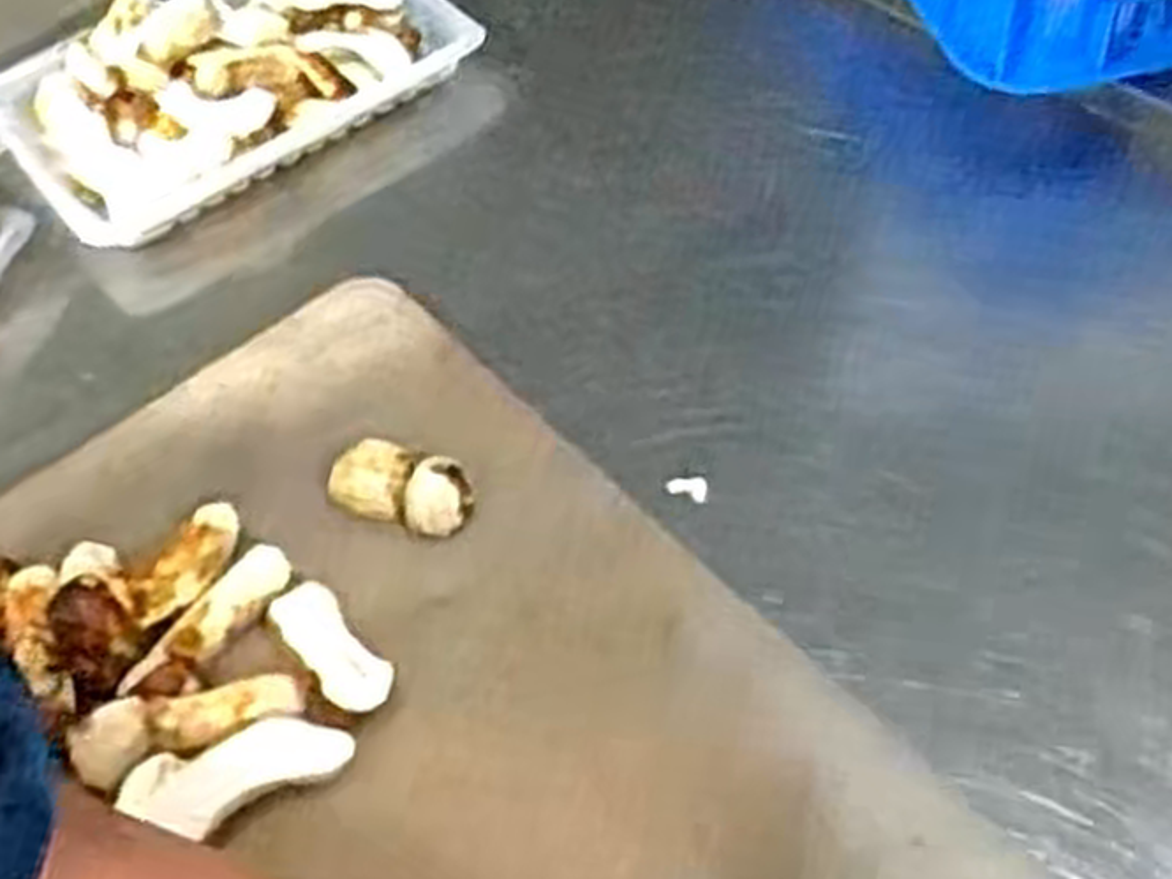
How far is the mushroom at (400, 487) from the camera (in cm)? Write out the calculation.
Opposite edges: (330, 466), (473, 507)
True size ≈ 5.5 cm
Size in pixels = √((473 - 330)² + (507 - 466)²) = 149 px
Focal length ≈ 1410 px
Distance from the camera = focal length × true size / size in pixels = 1410 × 5.5 / 149 = 52.0 cm
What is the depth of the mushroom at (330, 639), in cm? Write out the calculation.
Opposite edges: (284, 593), (379, 708)
True size ≈ 5.0 cm
Size in pixels = √((379 - 284)² + (708 - 593)²) = 149 px
Distance from the camera = focal length × true size / size in pixels = 1410 × 5.0 / 149 = 47.3 cm
